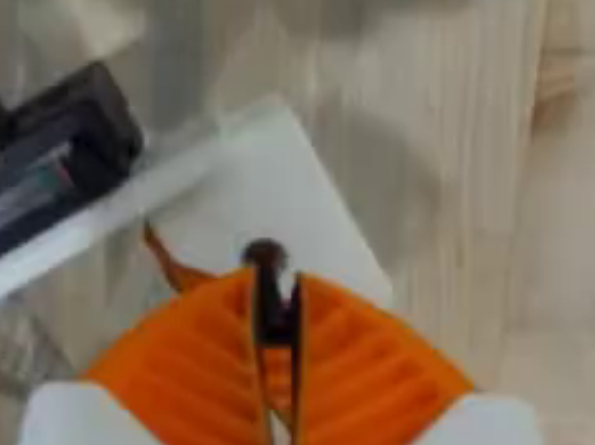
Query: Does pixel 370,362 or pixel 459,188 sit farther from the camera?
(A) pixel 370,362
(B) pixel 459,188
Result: (B) pixel 459,188
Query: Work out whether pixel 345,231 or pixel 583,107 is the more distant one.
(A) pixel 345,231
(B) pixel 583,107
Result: (B) pixel 583,107
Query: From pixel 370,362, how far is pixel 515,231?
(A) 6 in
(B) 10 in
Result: (B) 10 in
